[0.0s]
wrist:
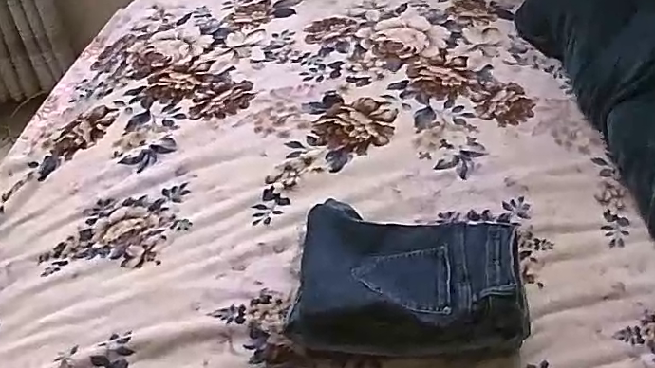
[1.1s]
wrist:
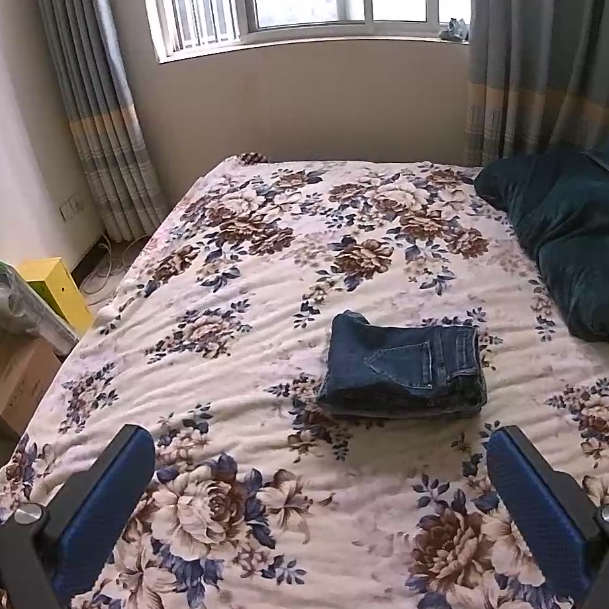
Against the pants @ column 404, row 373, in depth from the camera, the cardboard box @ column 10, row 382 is farther.
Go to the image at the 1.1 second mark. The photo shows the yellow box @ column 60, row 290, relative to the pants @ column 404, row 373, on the left.
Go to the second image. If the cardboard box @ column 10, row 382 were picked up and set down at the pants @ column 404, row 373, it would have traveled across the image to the right.
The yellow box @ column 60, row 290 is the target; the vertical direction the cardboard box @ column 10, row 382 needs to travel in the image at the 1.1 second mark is up.
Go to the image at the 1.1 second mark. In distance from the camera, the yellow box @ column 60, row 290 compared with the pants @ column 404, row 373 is farther.
